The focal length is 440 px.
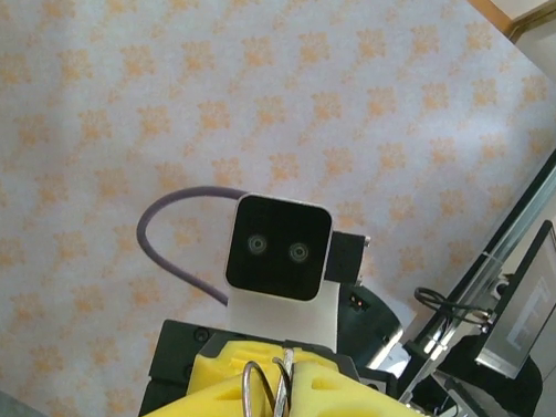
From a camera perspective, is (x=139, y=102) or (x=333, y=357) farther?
(x=139, y=102)

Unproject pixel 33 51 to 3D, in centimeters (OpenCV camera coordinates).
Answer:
(-37.4, -24.0, 67.0)

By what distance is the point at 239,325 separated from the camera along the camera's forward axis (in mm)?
194

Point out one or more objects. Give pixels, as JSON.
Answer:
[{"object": "blue-tagged keyring", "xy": [260, 394]}]

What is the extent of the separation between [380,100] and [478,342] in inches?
16.37

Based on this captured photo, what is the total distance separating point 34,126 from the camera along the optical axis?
2.232ft

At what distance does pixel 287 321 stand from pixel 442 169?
65.7cm

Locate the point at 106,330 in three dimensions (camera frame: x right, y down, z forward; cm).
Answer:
(-28.9, 20.5, 72.3)

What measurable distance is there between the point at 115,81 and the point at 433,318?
0.678m

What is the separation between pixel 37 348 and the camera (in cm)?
71.0

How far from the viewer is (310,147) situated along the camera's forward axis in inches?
29.18

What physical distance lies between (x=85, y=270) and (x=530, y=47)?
2.622m

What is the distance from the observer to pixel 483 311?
628 millimetres

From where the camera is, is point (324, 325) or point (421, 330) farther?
point (421, 330)

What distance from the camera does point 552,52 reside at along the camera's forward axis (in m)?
2.376

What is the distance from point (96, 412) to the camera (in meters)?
0.732

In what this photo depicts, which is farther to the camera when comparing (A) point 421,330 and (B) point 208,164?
(A) point 421,330

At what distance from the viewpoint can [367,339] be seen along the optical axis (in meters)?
0.249
